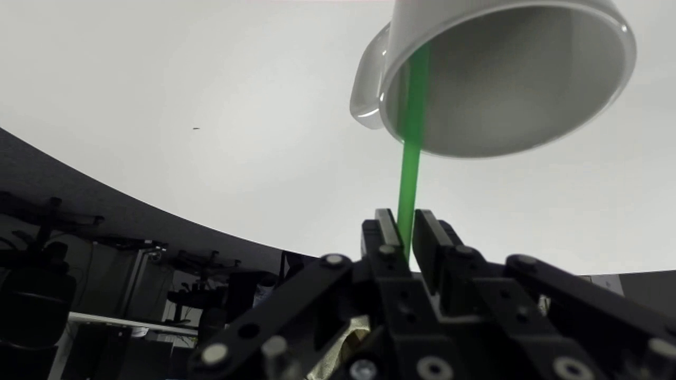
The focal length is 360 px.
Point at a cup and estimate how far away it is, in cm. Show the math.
Position in the image: (534, 58)
Opposite edges: (355, 78), (628, 78)
Size in the image = 628 − 355 = 273 px
Real size ≈ 12.2 cm
Distance from the camera = focal length × real size ÷ size in the image = 360 × 12.2 ÷ 273 = 16.1 cm
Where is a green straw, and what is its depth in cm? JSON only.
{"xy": [412, 114], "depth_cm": 15.6}
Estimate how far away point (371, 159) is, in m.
0.39
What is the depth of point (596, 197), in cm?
42.2
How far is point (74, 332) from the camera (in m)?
3.08
